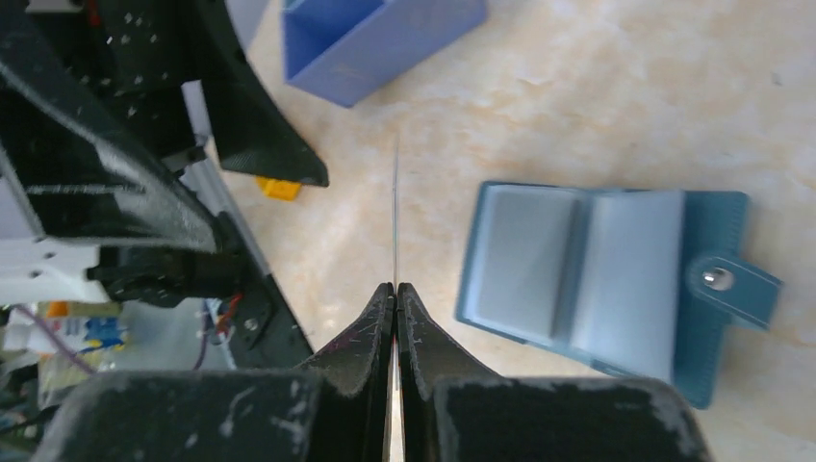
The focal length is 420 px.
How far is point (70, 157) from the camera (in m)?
0.167
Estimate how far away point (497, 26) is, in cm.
31.7
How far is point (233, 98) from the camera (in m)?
0.218
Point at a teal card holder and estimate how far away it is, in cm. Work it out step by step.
Pixel: (607, 278)
Edge pixels: (475, 211), (770, 318)
Size in the image = sqrt((770 - 475)**2 + (318 - 211)**2) = 314 px
Actual size ~ 16.9 cm
Distance = focal length * actual size / size in the image = 420 * 16.9 / 314 = 22.6 cm
